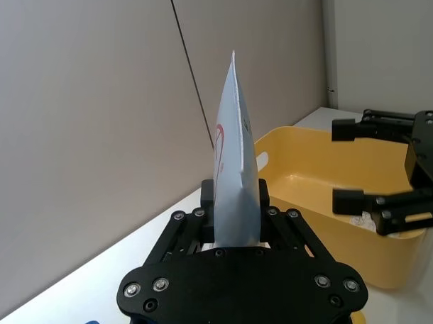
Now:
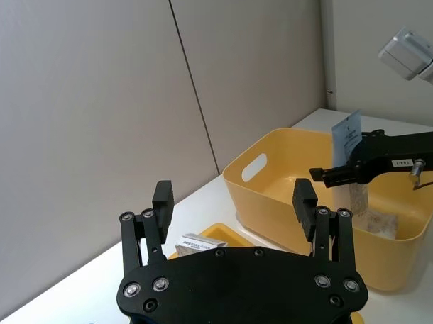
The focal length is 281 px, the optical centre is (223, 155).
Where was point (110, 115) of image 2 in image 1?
[111, 113]
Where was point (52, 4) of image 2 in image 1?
[53, 1]
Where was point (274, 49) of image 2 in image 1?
[275, 48]
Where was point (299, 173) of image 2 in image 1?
[300, 172]
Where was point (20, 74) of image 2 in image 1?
[22, 71]
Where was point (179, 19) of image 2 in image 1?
[181, 17]
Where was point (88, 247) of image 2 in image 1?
[89, 245]
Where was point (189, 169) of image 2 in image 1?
[190, 167]
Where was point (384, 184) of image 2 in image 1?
[385, 183]
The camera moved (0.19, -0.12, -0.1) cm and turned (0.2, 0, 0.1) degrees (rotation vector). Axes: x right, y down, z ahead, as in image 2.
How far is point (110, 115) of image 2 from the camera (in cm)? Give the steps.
In image 1: (111, 113)
Lens distortion: small
Corrected for the turn = (111, 113) rotated by (-0.2, 0, -0.1) degrees = (111, 114)
Disparity in x = 111 - 110 = 1 px, too small to triangulate
Estimated depth ≈ 47.6 cm
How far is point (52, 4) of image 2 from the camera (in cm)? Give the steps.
In image 1: (53, 1)
Lens distortion: small
Corrected for the turn = (53, 1) rotated by (-0.2, 0, -0.1) degrees = (53, 3)
Disparity in x = 53 - 52 = 1 px, too small to triangulate
Estimated depth ≈ 36.9 cm
